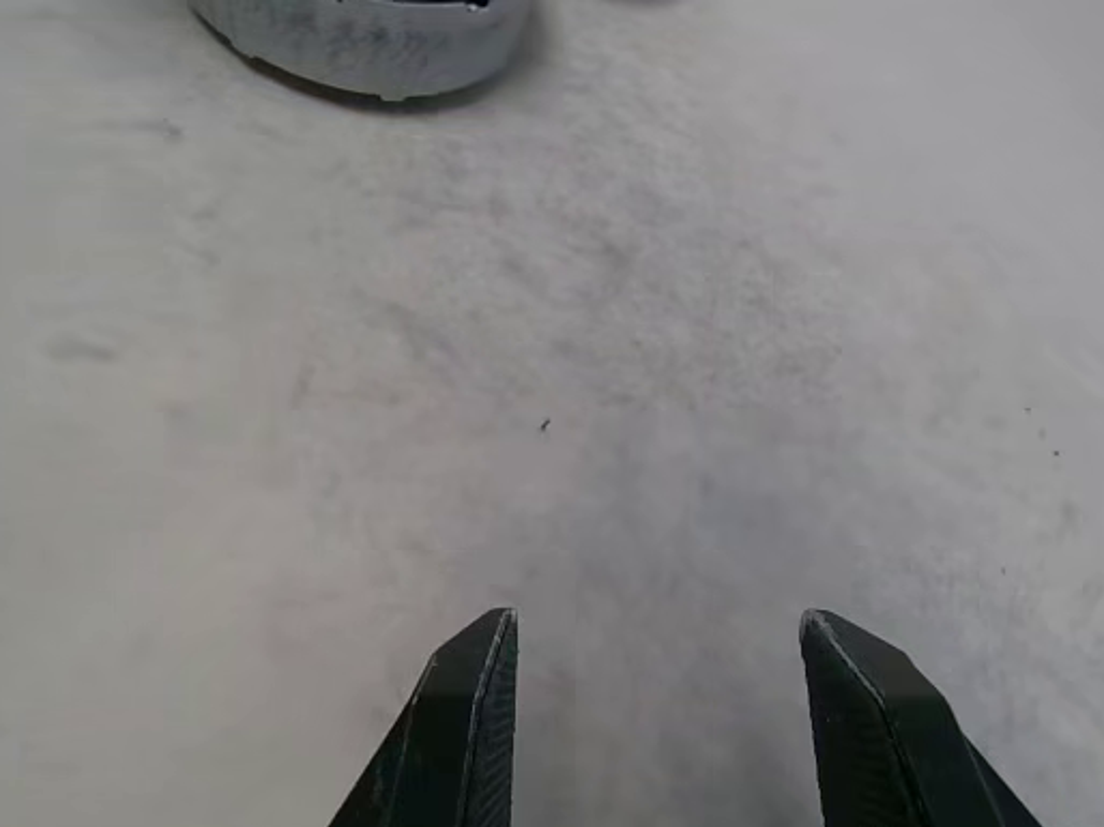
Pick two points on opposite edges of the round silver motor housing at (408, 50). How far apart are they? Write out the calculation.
Real size ≈ 6.4 cm
Edge pixels: (237, 50), (514, 50)
Size in pixels = 514 - 237 = 277 px
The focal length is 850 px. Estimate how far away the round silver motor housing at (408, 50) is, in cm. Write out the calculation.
Depth = focal length × real size / size in pixels = 850 × 6.4 / 277 = 19.6 cm
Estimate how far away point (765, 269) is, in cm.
21.3
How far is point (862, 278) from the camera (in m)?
0.225
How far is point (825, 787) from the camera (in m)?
0.093
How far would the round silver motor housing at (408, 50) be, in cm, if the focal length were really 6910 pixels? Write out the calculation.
Depth = focal length × real size / size in pixels = 6910 × 6.4 / 277 = 159.7 cm
